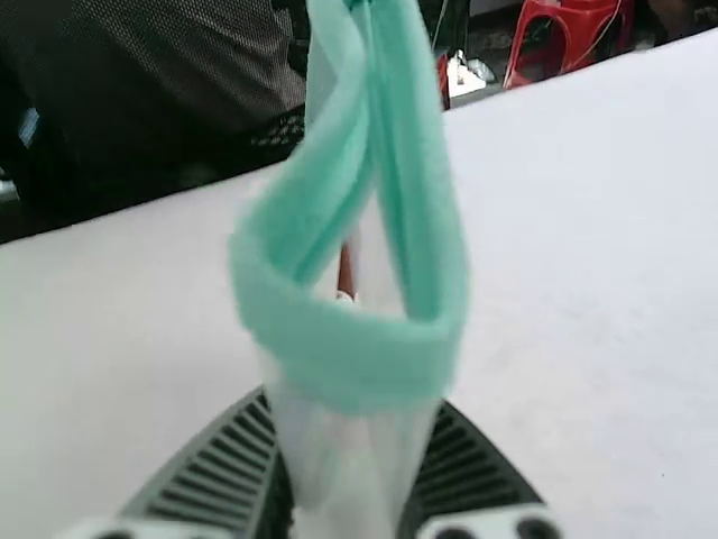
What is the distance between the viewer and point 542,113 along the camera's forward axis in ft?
1.487

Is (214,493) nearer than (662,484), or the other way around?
(214,493)

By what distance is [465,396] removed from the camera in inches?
10.66

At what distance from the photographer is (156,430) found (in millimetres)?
271

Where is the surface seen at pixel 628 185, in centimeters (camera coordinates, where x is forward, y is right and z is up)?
(37.9, 20.0, 6.4)

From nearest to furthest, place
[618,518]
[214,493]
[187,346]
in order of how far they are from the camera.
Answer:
[214,493], [618,518], [187,346]

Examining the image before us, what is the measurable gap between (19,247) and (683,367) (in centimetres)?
44.8

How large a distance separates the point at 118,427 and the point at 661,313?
0.314m

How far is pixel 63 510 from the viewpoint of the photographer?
24.6cm

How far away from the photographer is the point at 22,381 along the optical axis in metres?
0.298

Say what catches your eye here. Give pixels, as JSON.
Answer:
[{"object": "pouch", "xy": [349, 326]}]

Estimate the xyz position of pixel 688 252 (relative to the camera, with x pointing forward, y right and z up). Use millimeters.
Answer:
(331, 213, 12)

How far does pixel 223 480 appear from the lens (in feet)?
0.280

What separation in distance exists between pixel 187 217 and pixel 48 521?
0.219 m

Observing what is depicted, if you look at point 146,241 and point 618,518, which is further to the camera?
point 146,241

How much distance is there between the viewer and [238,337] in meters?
0.309

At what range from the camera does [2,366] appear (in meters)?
0.306

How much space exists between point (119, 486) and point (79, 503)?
0.020m
